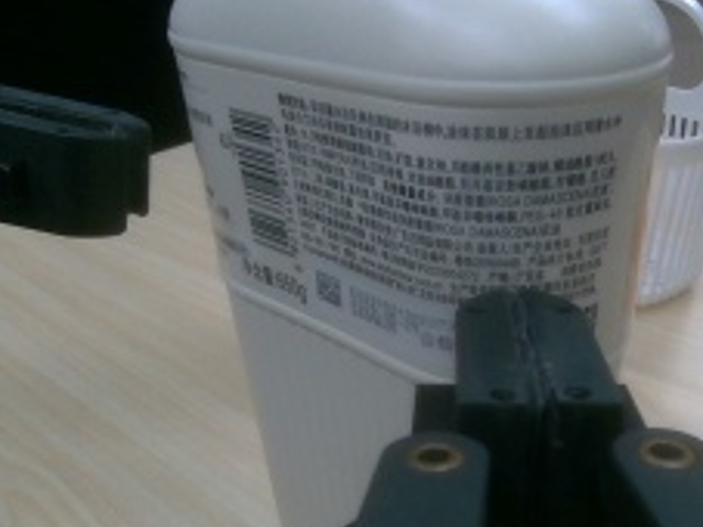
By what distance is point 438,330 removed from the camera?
4.16 inches

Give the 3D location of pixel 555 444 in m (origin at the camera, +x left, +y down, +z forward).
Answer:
(-0.022, 0.020, 0.071)

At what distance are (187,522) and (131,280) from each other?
0.186m

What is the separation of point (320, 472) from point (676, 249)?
0.231 m

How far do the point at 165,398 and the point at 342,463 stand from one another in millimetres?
168

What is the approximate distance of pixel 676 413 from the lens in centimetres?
25.6

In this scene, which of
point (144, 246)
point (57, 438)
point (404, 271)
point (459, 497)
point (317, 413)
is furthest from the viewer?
point (144, 246)

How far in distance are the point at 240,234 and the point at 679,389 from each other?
0.216 meters

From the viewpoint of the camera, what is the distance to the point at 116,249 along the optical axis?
429mm

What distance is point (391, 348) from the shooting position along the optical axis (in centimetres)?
11.5

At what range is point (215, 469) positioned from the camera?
0.260 meters

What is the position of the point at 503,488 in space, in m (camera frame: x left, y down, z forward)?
(-0.017, 0.025, 0.073)

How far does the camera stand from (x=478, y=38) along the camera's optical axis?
97 mm

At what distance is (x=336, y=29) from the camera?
0.105 metres

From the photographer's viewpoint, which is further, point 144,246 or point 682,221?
point 144,246

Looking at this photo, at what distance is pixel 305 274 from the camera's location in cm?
13.4

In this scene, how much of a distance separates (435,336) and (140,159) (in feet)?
0.280

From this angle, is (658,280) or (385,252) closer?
(385,252)

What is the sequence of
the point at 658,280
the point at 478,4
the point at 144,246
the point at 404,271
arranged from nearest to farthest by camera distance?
the point at 478,4 → the point at 404,271 → the point at 658,280 → the point at 144,246

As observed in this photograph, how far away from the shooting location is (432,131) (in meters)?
0.102

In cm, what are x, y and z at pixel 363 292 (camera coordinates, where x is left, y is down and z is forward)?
(-0.3, 0.5, 11.7)

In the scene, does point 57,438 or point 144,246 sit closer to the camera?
point 57,438
